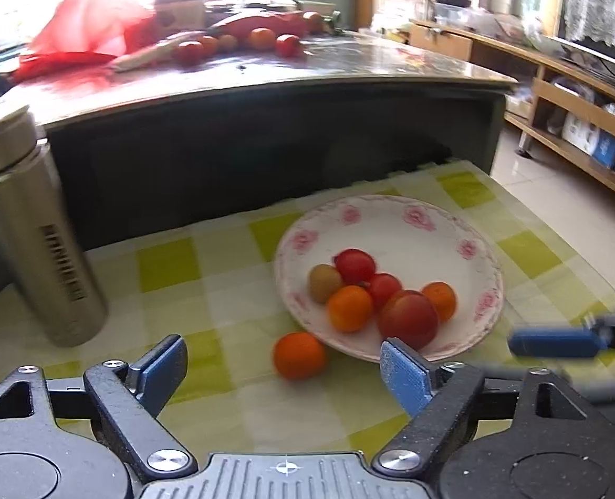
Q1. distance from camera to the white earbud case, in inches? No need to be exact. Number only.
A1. not in this picture

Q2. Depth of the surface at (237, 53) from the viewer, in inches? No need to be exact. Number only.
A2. 18

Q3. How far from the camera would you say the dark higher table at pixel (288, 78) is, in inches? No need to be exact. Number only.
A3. 13

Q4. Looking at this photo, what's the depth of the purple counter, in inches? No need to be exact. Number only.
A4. not in the image

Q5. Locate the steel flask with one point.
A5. (25, 235)

